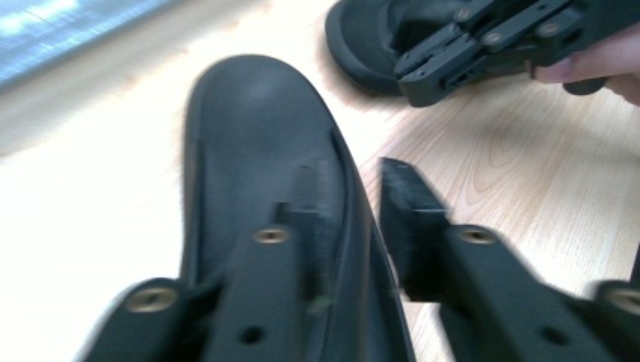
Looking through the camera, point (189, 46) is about 0.24 m away.
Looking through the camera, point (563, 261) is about 0.23 m away.
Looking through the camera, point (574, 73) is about 0.17 m away.
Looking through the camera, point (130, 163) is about 0.19 m away.
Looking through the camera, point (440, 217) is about 0.08 m away.
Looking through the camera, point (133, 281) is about 0.17 m away.
